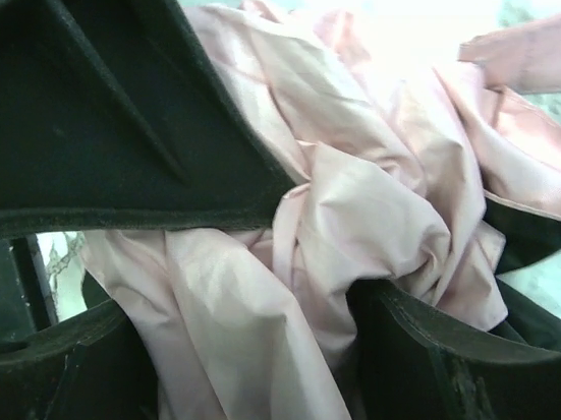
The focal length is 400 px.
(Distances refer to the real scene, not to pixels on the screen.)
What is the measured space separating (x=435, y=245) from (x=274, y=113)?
55 millimetres

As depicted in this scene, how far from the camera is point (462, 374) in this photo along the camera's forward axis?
59 millimetres

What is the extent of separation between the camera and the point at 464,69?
0.12 m

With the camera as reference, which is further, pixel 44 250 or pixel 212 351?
pixel 44 250

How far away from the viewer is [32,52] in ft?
0.25

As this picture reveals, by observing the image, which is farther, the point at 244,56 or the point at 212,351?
the point at 244,56

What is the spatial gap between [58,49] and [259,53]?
50 millimetres

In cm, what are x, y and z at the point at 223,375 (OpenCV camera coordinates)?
(-1.2, 3.6, 8.6)

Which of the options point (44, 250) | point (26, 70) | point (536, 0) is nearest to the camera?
point (26, 70)

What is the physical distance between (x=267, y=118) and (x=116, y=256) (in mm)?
53

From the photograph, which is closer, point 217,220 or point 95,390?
point 95,390

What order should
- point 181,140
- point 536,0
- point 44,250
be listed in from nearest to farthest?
point 181,140 → point 536,0 → point 44,250

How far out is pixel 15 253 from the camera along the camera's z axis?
237mm

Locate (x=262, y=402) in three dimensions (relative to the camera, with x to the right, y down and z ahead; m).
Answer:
(-0.004, 0.042, 0.085)

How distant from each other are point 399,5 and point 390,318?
10.1cm

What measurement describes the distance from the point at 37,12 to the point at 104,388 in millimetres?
74

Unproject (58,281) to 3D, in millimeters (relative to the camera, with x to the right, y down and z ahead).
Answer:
(-128, 41, 228)

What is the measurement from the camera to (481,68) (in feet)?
0.40

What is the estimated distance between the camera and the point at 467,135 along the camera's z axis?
4.36 inches

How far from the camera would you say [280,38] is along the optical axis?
0.345 ft

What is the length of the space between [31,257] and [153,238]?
179 millimetres

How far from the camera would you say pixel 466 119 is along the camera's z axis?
0.11 meters

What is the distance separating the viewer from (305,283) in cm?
9.9
